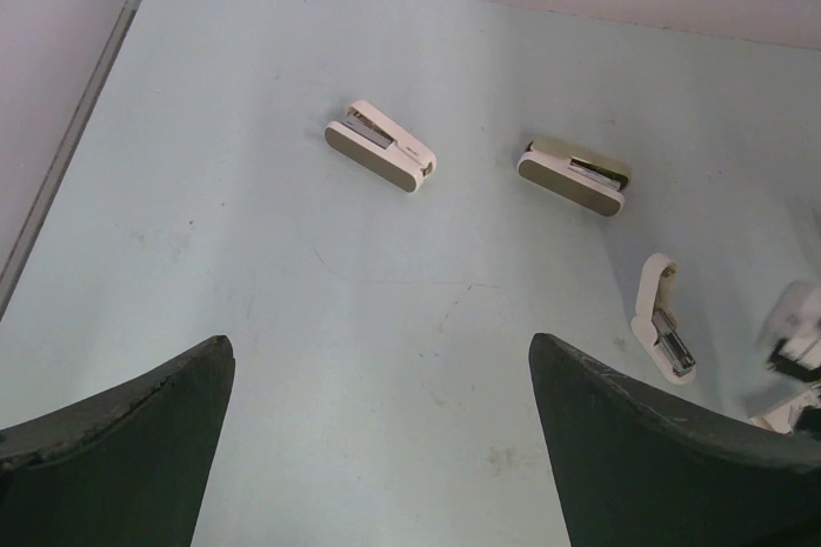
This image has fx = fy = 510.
how much to nudge the hand left or right for the small white stub stapler seen at (366, 135)
Answer: Left by 1.8 centimetres
